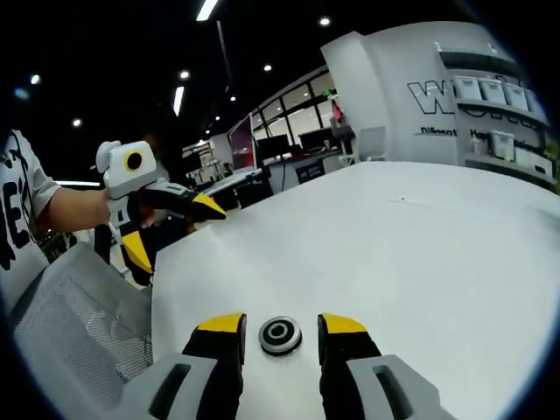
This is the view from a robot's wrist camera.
Q: camera to pixel (x=171, y=336) distance pls
(in centimeters) Just the number.
A: 18.4
Q: How far does the camera sit from pixel (x=273, y=353)? (in centimeters) Just the number.
A: 14.9
Q: From the camera, how far is pixel (x=300, y=80)? (in centimeters) Just the number.
A: 278.1
Q: checking depth order, pixel (x=393, y=155) or pixel (x=132, y=242) nearer the camera?
A: pixel (x=132, y=242)
Q: Pixel (x=358, y=174) — depth? (in centimeters) Just the number.
A: 70.4
Q: Does pixel (x=354, y=109) lie beyond 100 centimetres of the camera? Yes or no?
A: Yes.
